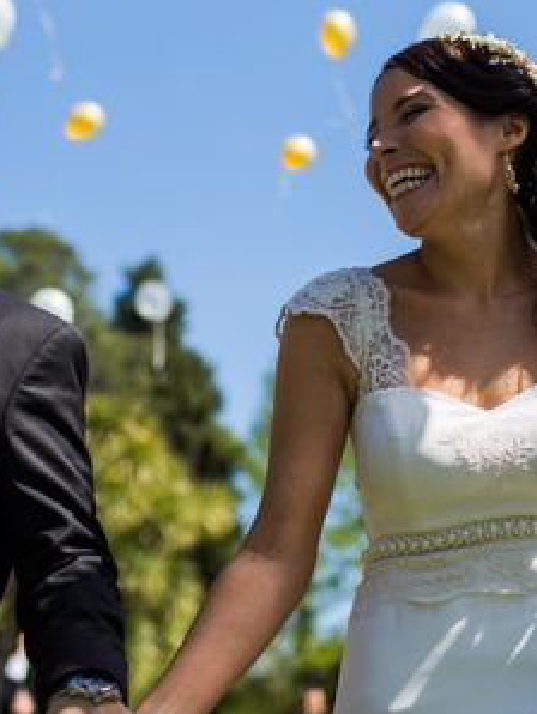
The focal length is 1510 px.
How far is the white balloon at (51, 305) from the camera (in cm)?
1182.0
